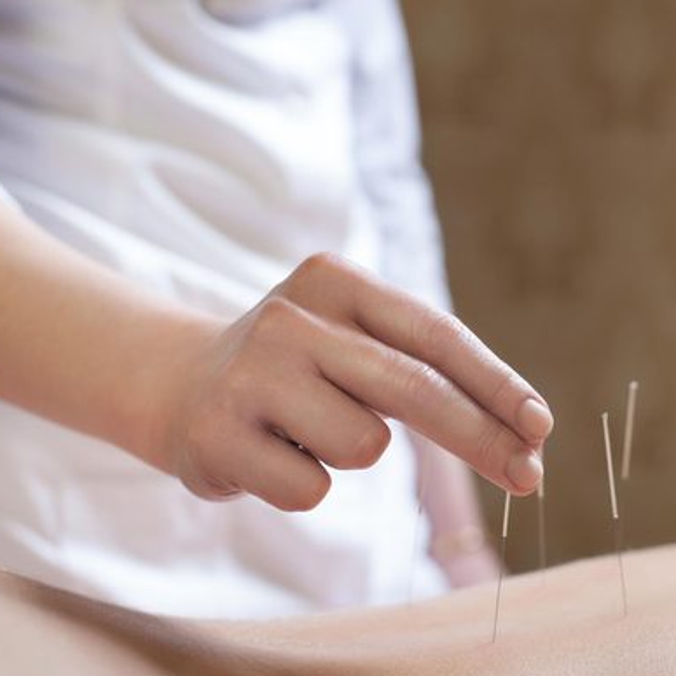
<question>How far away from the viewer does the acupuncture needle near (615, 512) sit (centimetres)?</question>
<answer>It's 45.5 centimetres away.</answer>
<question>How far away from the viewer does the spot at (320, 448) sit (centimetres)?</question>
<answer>It's 40.7 centimetres away.</answer>
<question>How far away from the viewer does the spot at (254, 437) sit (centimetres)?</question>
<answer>It's 41.1 centimetres away.</answer>
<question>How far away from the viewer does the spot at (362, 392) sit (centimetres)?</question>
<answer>It's 40.7 centimetres away.</answer>
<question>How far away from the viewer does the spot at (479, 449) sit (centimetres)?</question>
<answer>It's 40.8 centimetres away.</answer>
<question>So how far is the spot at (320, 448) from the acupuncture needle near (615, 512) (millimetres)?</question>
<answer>The distance is about 80 millimetres.</answer>
